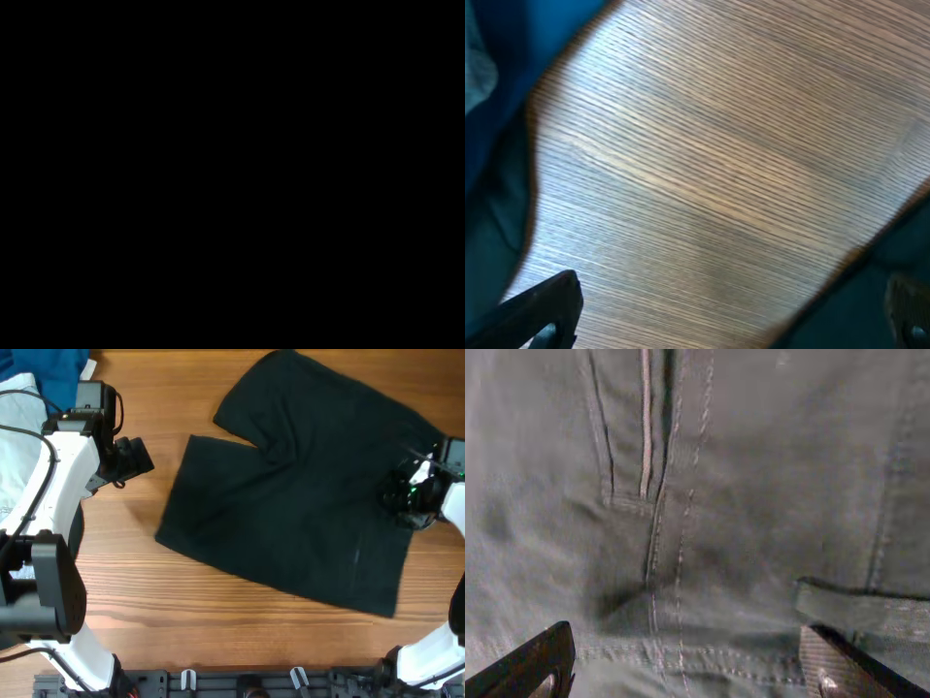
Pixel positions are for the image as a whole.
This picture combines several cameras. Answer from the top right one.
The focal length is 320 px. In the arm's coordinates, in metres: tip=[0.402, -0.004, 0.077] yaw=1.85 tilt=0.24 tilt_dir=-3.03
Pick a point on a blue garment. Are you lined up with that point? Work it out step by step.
Blue garment: pixel (483, 126)
Where the gripper would land: (728, 201)
Gap right in the image ≈ -0.116 m
Gap up in the image ≈ 0.044 m
Image right, in the arm's axes = (cos(yaw), sin(yaw)) = (cos(1.85), sin(1.85)) = (-0.276, 0.961)
Image up, in the arm's axes = (-sin(yaw), cos(yaw)) = (-0.961, -0.276)
Move = gap right × image right + gap up × image up = -0.116 × (-0.276, 0.961) + 0.044 × (-0.961, -0.276) = (-0.010, -0.124) m
New position = tip + move = (0.402, -0.004) + (-0.010, -0.124) = (0.392, -0.128) m
Distance to move = √((-0.010)² + (-0.124)²) = 0.124 m
Lined up (within 0.02 m)? 0.124 ≥ 0.02, so no
